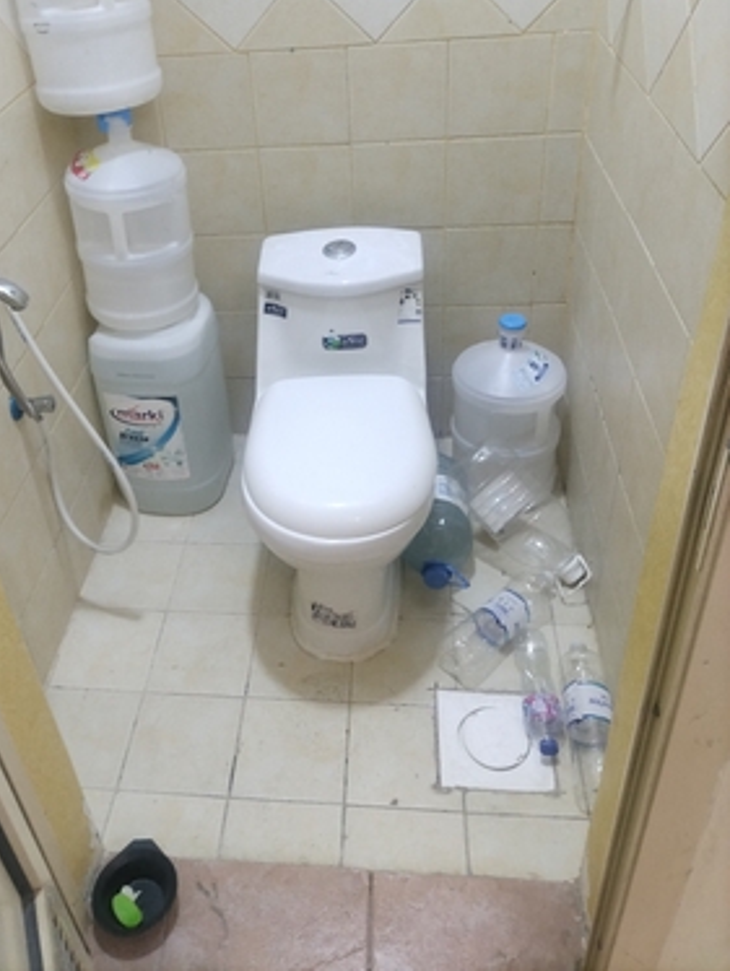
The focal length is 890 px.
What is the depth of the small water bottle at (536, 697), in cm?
164.5
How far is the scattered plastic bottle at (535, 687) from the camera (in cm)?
164.5
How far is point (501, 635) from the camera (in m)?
1.758
